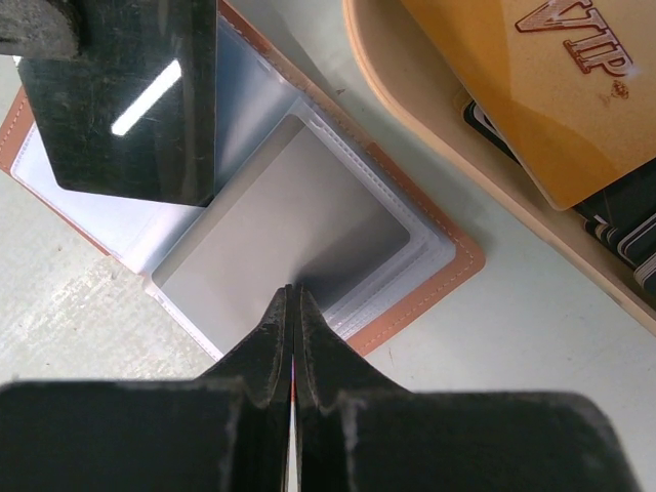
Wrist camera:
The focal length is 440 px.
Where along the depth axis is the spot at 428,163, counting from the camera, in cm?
Roughly 14.8 cm

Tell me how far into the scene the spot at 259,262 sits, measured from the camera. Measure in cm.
Roughly 15.1 cm

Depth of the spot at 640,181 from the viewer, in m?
Roughly 0.127 m

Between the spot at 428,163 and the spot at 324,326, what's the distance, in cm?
Roughly 7.1 cm

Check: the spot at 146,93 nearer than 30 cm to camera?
Yes

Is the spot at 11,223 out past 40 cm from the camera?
No

